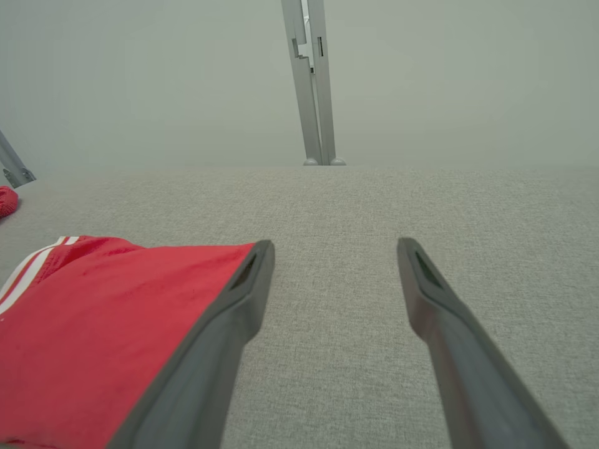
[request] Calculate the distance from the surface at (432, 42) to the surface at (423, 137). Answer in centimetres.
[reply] 18.7
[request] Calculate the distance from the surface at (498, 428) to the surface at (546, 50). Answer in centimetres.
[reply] 70.5
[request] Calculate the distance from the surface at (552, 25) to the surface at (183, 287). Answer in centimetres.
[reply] 69.9
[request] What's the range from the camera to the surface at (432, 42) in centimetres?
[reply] 55.3
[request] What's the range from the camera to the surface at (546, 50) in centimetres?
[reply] 50.7
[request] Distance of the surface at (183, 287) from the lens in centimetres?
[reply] 24.9
